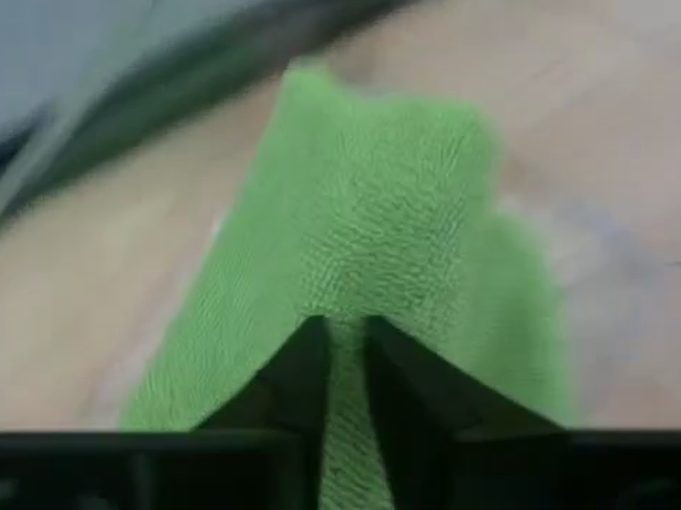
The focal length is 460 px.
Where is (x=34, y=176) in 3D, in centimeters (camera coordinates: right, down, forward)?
(-11.7, -3.0, 16.5)

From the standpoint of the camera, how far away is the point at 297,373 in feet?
0.243

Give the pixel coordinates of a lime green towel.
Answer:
(393, 184)

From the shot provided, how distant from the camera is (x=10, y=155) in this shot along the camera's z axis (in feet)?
0.530

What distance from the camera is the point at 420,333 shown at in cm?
11.4

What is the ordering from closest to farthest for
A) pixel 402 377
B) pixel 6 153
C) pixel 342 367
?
1. pixel 402 377
2. pixel 342 367
3. pixel 6 153

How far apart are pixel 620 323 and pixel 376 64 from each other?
0.127 m

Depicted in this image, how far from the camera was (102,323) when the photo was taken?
16.3cm

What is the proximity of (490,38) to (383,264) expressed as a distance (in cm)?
11.4

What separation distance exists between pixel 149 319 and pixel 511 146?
147 millimetres

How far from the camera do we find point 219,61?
0.169 meters

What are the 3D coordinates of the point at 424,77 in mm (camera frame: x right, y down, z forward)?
(31, -67, 176)

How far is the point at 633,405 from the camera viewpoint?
6.36 inches

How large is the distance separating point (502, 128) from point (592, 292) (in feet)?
0.218

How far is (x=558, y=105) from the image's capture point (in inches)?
6.88

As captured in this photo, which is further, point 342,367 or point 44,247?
point 44,247

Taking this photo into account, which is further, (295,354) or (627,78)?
(627,78)

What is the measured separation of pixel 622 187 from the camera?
0.562 ft
